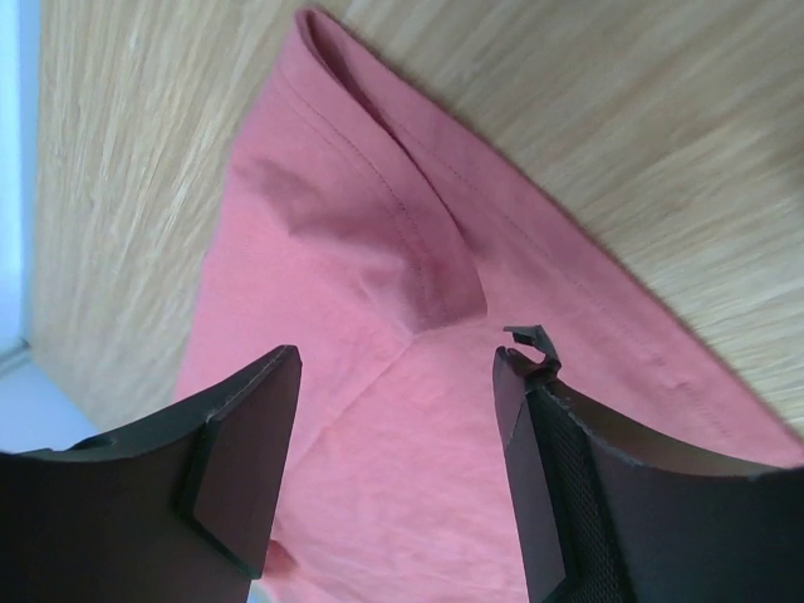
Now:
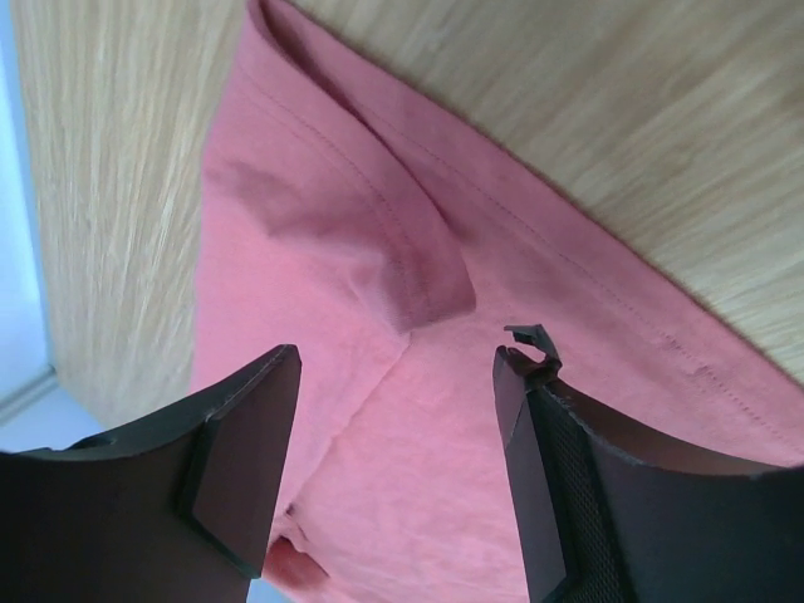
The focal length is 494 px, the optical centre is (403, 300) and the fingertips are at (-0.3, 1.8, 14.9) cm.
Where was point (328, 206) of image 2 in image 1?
[349, 209]
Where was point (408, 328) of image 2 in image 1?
[423, 330]
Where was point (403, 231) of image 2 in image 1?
[421, 239]
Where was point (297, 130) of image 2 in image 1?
[329, 137]
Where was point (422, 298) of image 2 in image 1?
[438, 303]
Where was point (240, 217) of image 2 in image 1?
[261, 213]
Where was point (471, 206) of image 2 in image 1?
[487, 222]
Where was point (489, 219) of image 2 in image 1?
[502, 235]
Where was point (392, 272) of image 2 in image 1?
[411, 277]
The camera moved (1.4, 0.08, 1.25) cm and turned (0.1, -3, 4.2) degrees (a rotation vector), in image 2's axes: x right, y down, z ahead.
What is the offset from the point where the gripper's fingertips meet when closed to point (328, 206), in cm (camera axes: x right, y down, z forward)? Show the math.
In image 1: (349, 209)
Lens distortion: small
Corrected for the turn = (349, 209) rotated by (-0.1, 3, -4.2) degrees = (369, 214)
Parallax in x = 369 − 328 = 41 px
Pixels from centre = 369 − 403 = -34 px
Depth = (focal length × move right − pixels from centre × move ahead) / parallax = (494 × 1.4 − (-34) × 1.25) / 41 = (691.6 − (-42.5)) / 41 = 734.1 / 41 = 17.9 cm
Right of the camera = (x − centre x) × depth / focal length = (328 − 403) × 17.9 / 494 = -2.7 cm
Down from the camera = (y − centre y) × depth / focal length = (206 − 300) × 17.9 / 494 = -3.4 cm
Offset = (right, down, depth) − fingertips = (-2.7, -3.4, 17.9) − (-0.3, 1.8, 14.9) = (-2.4, -5.2, 3.0) cm
Between the fingers? no
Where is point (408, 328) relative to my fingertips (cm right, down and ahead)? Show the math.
In image 1: (423, 330)
Lens distortion: small
Corrected for the turn = (423, 330) rotated by (-0.1, 3, -4.2) degrees = (451, 328)
Parallax in x = 451 − 408 = 43 px
Pixels from centre = 451 − 403 = 48 px
Depth = (focal length × move right − pixels from centre × move ahead) / parallax = (494 × 1.4 − 48 × 1.25) / 43 = (691.6 − 60) / 43 = 631.6 / 43 = 14.7 cm
Right of the camera = (x − centre x) × depth / focal length = (408 − 403) × 14.7 / 494 = 0.1 cm
Down from the camera = (y − centre y) × depth / focal length = (328 − 300) × 14.7 / 494 = 0.8 cm
Offset = (right, down, depth) − fingertips = (0.1, 0.8, 14.7) − (-0.3, 1.8, 14.9) = (0.4, -1.0, -0.2) cm
Between the fingers? maybe
